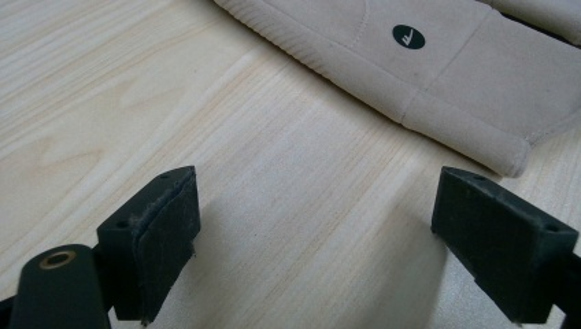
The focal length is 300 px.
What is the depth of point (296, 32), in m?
0.133
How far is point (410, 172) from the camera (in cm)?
11.5
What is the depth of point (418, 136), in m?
0.123
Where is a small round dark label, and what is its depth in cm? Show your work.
Pixel: (409, 37)
Edge pixels: (394, 30), (423, 45)
Span in the image = √((423 − 394)² + (45 − 30)²) = 33 px
Physical span ≈ 1.4 cm
Distance = focal length × physical span ÷ span in the image = 300 × 1.4 ÷ 33 = 12.7 cm
